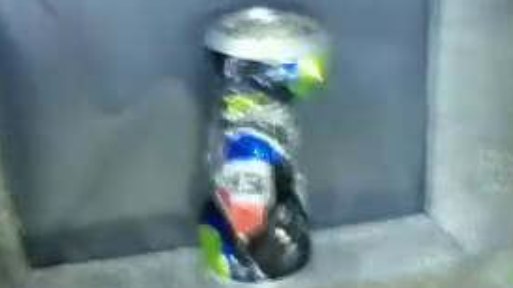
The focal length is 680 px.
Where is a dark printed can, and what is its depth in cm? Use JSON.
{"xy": [270, 51], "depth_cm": 25.3}
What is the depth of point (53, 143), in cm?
30.3
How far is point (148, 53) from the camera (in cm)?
29.2
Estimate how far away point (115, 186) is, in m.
0.316
